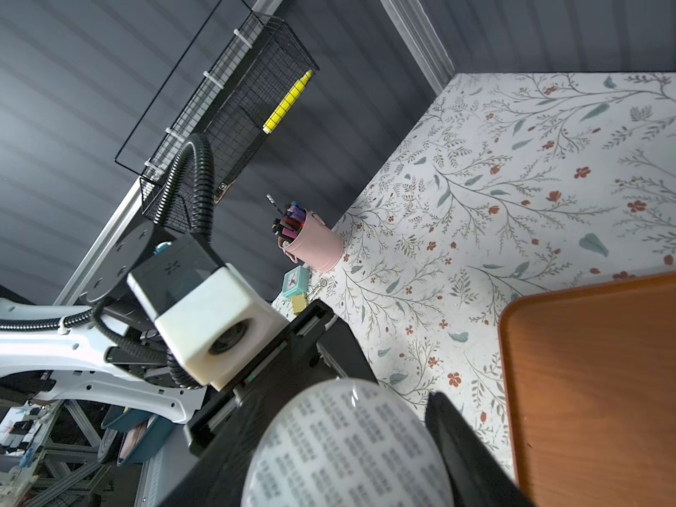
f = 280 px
Tell me which way, left or right, the TCP should go for the brown tray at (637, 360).
=> right
How far ahead of your fingertips is the brown tray, counting only the way the gripper faces?
=> approx. 120 millimetres
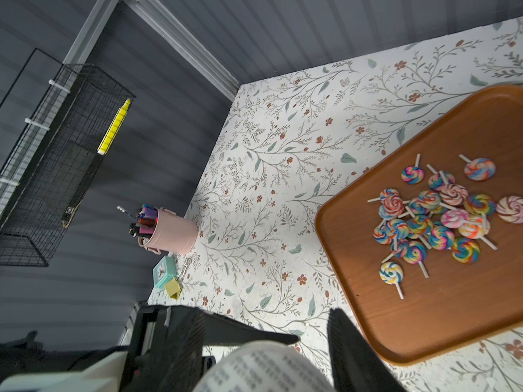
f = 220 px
Tell me which way, left or right, the TCP should go for the brown tray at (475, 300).
=> right
How far ahead of your fingertips is the brown tray, counting only the way the gripper faces?
=> approx. 106 millimetres
